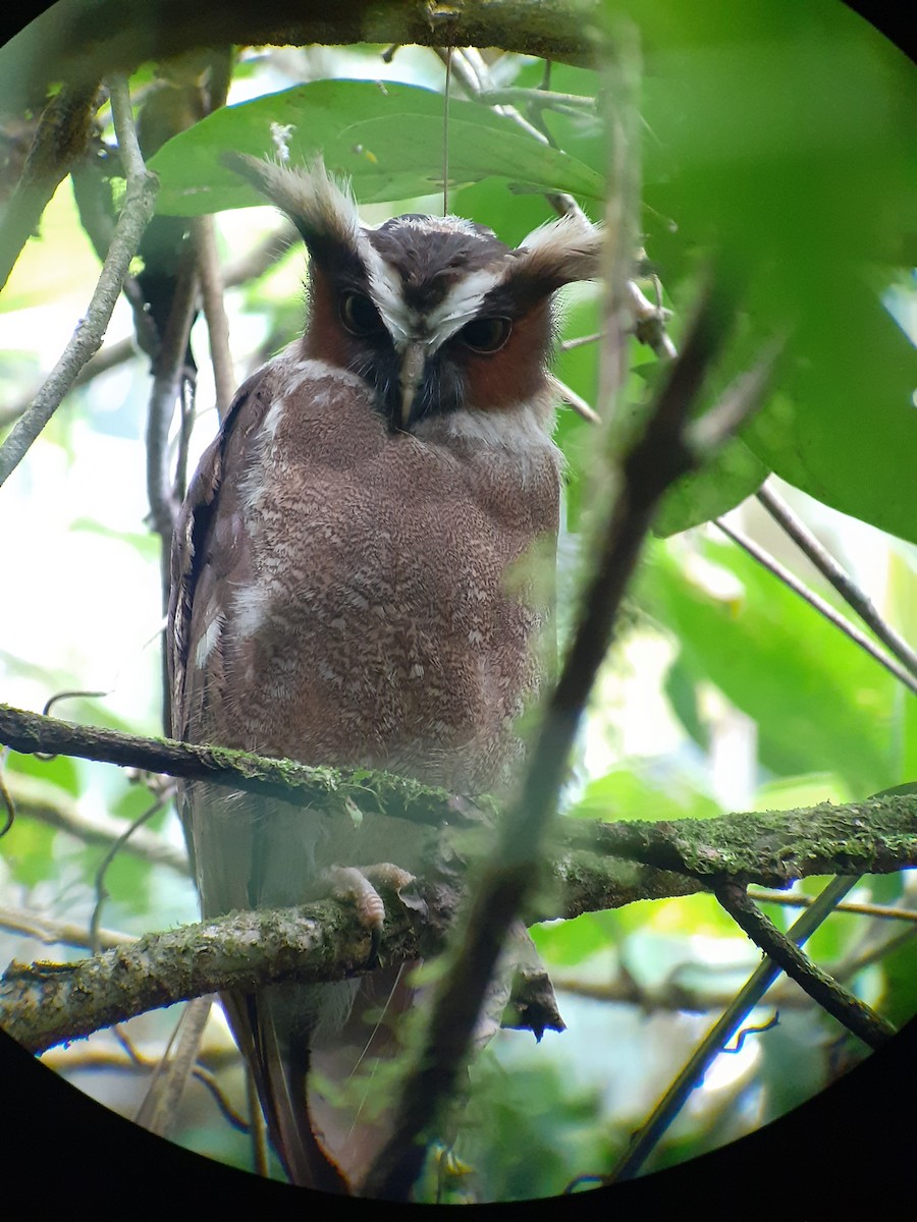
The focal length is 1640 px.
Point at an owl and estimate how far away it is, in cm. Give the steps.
Pixel: (367, 594)
Endpoints: (293, 1180), (426, 220)
Apparent size = √((426 - 293)² + (1180 - 220)²) = 969 px
Real size ≈ 41.0 cm
Depth = focal length · real size / apparent size = 1640 · 41.0 / 969 = 69.4 cm
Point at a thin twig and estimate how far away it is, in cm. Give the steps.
Pixel: (544, 769)
Endpoints: (385, 1197), (715, 298)
Apparent size = √((715 - 385)² + (1197 - 298)²) = 958 px
Real size ≈ 28.6 cm
Depth = focal length · real size / apparent size = 1640 · 28.6 / 958 = 49.0 cm
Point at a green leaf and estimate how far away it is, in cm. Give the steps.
Pixel: (362, 147)
Endpoints: (153, 158), (600, 176)
Apparent size = √((600 - 153)² + (176 - 158)²) = 447 px
Real size ≈ 16.9 cm
Depth = focal length · real size / apparent size = 1640 · 16.9 / 447 = 62.0 cm
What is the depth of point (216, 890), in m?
0.70
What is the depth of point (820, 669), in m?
0.62
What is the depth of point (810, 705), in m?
0.62
